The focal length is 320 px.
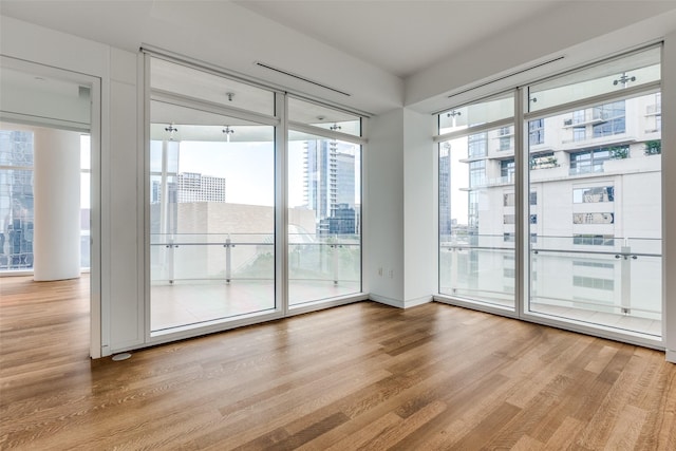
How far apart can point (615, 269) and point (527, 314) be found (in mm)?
998

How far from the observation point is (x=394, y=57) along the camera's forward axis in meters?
4.01

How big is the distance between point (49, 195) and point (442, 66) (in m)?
7.77

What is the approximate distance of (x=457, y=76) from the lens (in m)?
3.90

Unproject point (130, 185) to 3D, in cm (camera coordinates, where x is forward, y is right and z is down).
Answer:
(293, -189, -37)

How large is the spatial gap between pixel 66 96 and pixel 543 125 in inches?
218

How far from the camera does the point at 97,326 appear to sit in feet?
9.08

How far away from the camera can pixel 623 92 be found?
3.21 meters

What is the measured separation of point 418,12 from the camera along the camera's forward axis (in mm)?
3123

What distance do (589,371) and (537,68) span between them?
294 cm

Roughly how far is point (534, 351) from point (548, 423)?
3.92 feet

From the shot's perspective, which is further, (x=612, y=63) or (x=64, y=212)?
(x=64, y=212)

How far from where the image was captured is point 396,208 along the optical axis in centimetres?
458

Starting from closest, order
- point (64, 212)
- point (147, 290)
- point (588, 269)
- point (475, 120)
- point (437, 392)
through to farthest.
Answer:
point (437, 392) → point (147, 290) → point (588, 269) → point (475, 120) → point (64, 212)

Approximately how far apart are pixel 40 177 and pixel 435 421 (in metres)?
8.31

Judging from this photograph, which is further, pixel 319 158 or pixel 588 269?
pixel 319 158

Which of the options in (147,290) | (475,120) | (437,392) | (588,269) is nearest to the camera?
(437,392)

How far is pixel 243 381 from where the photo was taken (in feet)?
7.80

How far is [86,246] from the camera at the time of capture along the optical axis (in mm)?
7562

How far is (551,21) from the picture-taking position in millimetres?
3092

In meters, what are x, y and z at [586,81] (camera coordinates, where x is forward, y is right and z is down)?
(3.45, 2.67, -1.54)

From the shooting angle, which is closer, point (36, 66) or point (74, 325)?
point (36, 66)

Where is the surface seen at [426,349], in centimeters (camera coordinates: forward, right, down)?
(300, 82, 115)
